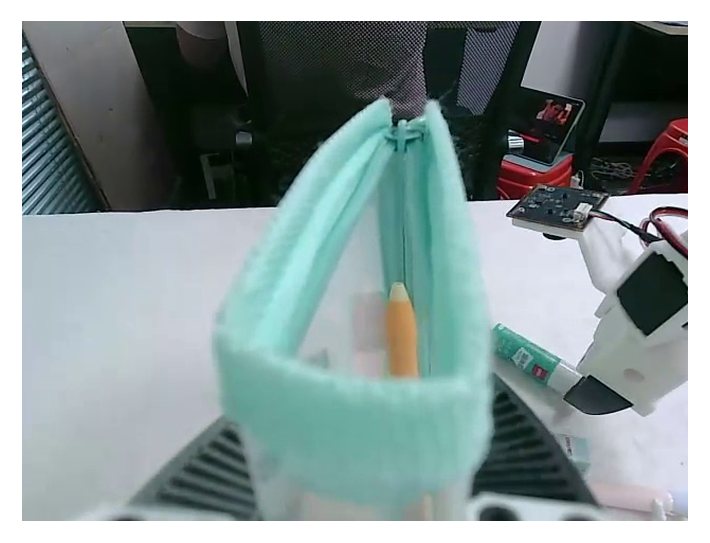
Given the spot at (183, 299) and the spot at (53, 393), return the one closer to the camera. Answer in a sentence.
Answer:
Measured from the camera, the closer of the spot at (183, 299) and the spot at (53, 393) is the spot at (53, 393).
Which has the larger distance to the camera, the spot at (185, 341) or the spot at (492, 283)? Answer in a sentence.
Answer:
Between the spot at (185, 341) and the spot at (492, 283), the object deeper in the scene is the spot at (492, 283).
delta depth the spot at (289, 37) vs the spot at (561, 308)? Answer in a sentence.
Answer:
Relative to the spot at (561, 308), the spot at (289, 37) is further back by 23.1 cm.
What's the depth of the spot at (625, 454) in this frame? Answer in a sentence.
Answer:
The distance between the camera and the spot at (625, 454) comes out to 28.0 cm.
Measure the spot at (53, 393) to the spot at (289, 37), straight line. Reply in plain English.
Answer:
Straight-line distance, the spot at (53, 393) to the spot at (289, 37): 49.6 cm.
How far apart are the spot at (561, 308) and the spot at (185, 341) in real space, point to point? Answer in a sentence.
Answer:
The spot at (561, 308) and the spot at (185, 341) are 29.0 cm apart.
